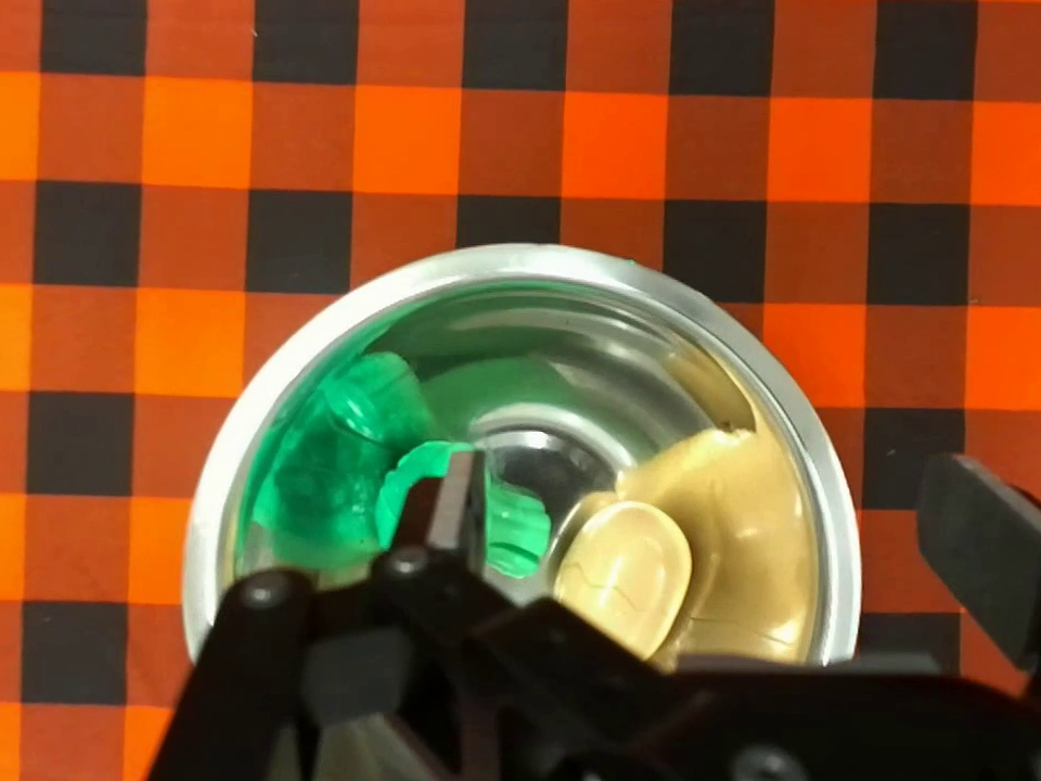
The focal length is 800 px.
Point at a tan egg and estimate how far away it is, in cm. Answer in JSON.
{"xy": [628, 562], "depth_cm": 27.2}
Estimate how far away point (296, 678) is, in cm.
9.2
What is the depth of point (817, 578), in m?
0.239
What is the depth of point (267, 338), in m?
0.312
